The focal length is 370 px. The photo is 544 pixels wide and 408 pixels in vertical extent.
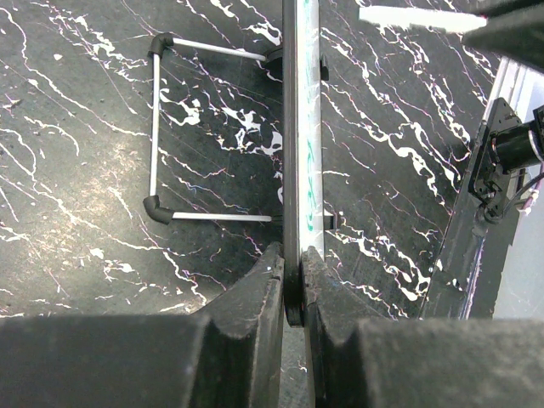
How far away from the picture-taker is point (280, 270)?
10.8 centimetres

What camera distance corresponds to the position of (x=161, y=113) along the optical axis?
1.001 feet

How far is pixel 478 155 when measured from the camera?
0.508 metres

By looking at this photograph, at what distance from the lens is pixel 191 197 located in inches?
11.92

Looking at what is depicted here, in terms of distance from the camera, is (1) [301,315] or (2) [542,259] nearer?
(1) [301,315]

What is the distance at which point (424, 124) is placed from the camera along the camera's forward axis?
1.526ft

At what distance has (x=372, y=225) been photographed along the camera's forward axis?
389 millimetres

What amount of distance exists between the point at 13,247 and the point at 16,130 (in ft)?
0.258

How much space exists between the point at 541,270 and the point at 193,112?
1.842 ft

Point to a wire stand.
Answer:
(155, 128)

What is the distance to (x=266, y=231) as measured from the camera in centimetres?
32.8

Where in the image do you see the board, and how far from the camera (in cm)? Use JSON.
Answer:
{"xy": [299, 128], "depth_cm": 13.4}

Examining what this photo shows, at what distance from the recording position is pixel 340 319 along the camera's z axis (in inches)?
2.86

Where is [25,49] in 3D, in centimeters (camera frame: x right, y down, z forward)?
(-17.3, -10.8, 26.8)

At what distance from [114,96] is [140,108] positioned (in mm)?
20

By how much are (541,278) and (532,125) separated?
0.238m

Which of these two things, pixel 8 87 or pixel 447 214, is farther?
pixel 447 214

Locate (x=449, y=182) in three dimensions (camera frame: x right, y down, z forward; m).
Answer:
(0.233, -0.028, 0.466)

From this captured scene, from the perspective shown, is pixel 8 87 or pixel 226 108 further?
pixel 226 108
